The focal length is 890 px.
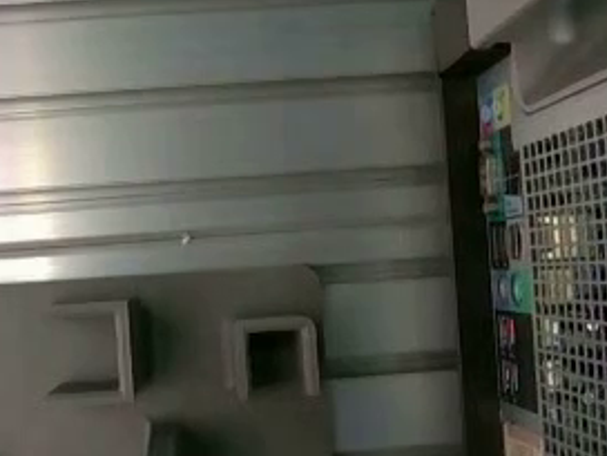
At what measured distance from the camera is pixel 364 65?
383 mm

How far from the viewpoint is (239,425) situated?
0.36 metres

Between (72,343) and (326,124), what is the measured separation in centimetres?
14.1

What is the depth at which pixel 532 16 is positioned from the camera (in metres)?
0.29

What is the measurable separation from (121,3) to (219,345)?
14.9 centimetres

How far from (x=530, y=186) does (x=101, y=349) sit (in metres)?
0.18

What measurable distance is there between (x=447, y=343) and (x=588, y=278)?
0.348ft

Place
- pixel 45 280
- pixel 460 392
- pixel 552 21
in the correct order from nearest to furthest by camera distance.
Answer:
1. pixel 552 21
2. pixel 45 280
3. pixel 460 392

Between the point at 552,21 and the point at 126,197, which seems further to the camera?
the point at 126,197

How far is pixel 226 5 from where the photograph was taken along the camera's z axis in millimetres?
377

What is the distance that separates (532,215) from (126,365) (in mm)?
156

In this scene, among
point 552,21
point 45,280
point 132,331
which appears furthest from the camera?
point 45,280

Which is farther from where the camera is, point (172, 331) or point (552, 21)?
point (172, 331)

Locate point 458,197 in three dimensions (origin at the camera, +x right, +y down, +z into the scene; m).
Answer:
(0.062, -0.012, 0.368)

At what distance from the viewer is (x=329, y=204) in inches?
14.92

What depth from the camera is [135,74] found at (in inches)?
14.57

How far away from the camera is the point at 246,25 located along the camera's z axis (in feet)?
1.24

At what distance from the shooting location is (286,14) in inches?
14.94

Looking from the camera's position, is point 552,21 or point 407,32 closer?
point 552,21

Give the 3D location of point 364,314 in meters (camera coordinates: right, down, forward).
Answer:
(0.025, 0.037, 0.379)

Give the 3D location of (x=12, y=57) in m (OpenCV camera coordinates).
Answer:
(-0.123, -0.072, 0.364)

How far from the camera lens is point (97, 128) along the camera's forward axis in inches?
14.45

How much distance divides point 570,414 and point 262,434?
0.410 feet
